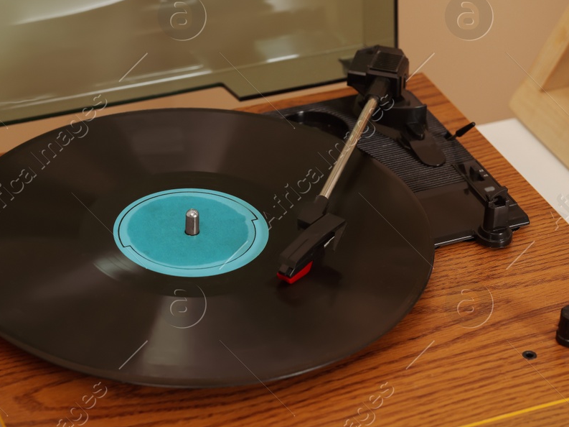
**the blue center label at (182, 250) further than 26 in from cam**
yes

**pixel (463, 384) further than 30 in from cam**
yes

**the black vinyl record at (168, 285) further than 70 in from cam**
no

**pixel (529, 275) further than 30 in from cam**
yes

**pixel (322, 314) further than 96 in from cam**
no

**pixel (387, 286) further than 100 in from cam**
no

